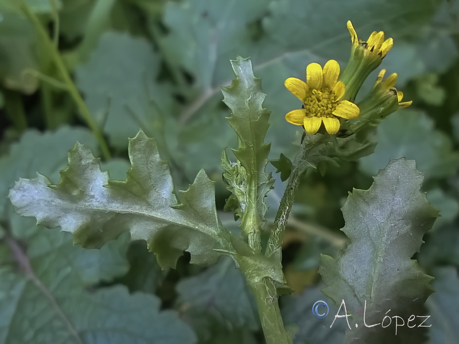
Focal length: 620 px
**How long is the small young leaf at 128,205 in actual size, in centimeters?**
3.6 cm

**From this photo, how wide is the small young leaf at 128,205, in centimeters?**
1.8 cm

